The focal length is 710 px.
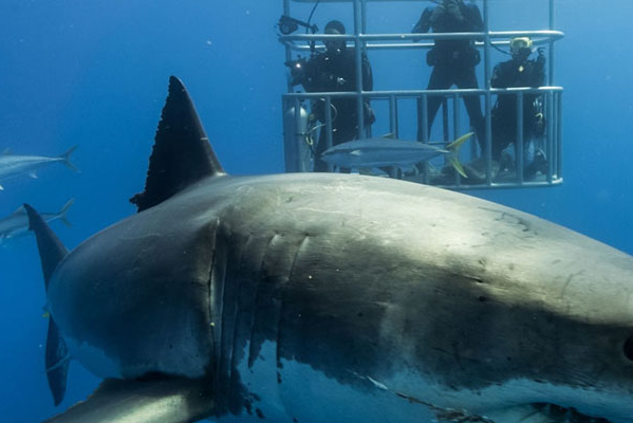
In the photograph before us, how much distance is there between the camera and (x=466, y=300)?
1.87m

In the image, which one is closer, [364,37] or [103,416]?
[103,416]

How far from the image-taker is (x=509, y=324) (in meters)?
1.77

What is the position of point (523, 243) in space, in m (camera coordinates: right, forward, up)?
(0.60, 2.01, -0.09)

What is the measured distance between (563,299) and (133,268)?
1.80 m

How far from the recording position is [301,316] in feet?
7.19

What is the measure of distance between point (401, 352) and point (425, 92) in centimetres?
447

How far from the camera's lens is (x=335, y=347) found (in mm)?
2071

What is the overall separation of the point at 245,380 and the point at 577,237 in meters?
1.17

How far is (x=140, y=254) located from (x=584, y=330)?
1.88m

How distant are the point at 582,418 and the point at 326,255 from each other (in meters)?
0.89

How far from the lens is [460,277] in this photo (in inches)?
75.6

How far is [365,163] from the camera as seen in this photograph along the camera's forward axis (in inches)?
234

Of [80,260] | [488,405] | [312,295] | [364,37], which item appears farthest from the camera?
[364,37]

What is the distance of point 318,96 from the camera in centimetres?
628

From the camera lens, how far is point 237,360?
2.43 meters

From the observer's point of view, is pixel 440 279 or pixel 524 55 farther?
pixel 524 55

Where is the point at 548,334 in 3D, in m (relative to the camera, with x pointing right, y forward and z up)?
(0.57, 1.70, -0.30)

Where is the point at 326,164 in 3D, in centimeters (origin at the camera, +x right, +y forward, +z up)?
(9, 649, 43)

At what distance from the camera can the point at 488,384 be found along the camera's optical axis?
1791mm

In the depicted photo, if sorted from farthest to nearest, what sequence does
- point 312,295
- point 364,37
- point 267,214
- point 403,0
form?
point 403,0 → point 364,37 → point 267,214 → point 312,295

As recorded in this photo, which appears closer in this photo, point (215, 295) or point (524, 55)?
point (215, 295)

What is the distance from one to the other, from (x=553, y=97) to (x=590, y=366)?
17.9 ft
